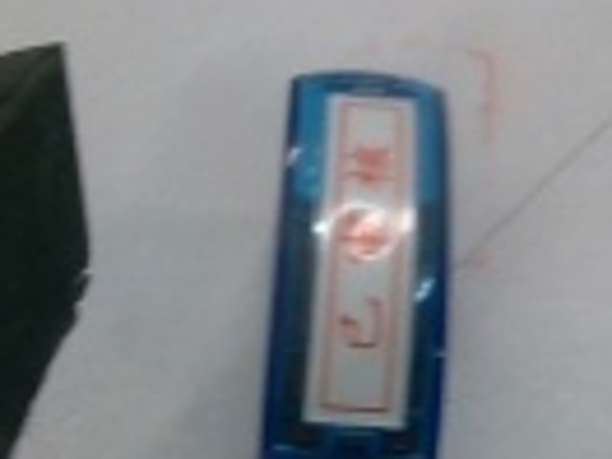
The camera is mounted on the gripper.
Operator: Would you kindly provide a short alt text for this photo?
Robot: Blue object with red-printed label on white surface
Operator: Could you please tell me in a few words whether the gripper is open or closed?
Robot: Can't tell; not clearly visible
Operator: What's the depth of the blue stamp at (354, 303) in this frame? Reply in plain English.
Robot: 10.7 centimeters from the camera.
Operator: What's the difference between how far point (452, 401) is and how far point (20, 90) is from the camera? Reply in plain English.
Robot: The gap is 6.3 centimeters.
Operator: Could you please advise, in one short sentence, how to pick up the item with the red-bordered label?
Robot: Grip it gently across its two long sides and lift it straight up.
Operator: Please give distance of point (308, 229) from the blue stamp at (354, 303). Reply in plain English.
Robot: Straight line: 1.0 centimeters.
